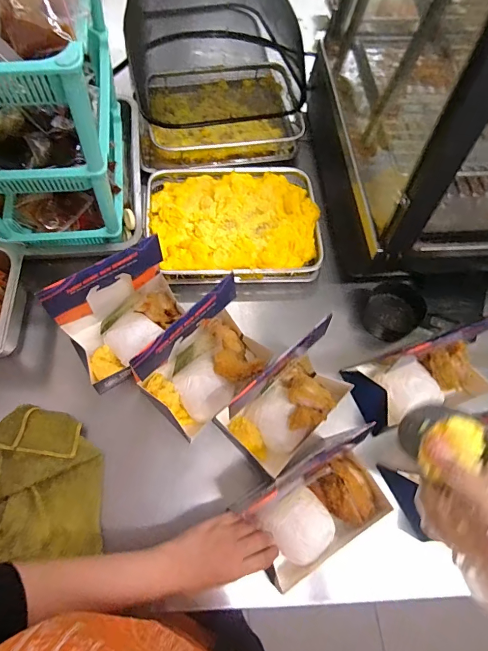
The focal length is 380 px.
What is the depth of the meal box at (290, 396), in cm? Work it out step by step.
Edges: (331, 314), (219, 428)
Actual size ≈ 21.5 cm
Size in pixels = √((331 - 219)² + (428 - 314)²) = 160 px
Depth = focal length · actual size / size in pixels = 380 · 21.5 / 160 = 51.1 cm
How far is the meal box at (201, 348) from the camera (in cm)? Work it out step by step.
Edges: (133, 375), (235, 282)
Actual size ≈ 19.2 cm
Size in pixels = √((235 - 133)² + (375 - 282)²) = 138 px
Depth = focal length · actual size / size in pixels = 380 · 19.2 / 138 = 52.9 cm
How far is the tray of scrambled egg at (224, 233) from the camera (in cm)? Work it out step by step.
Edges: (146, 227), (321, 227)
Actual size ≈ 31.0 cm
Size in pixels = 321 - 146 = 175 px
Depth = focal length · actual size / size in pixels = 380 · 31.0 / 175 = 67.3 cm
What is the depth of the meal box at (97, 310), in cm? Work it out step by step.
Edges: (41, 305), (160, 246)
Actual size ≈ 19.2 cm
Size in pixels = √((160 - 41)² + (305 - 246)²) = 133 px
Depth = focal length · actual size / size in pixels = 380 · 19.2 / 133 = 54.9 cm
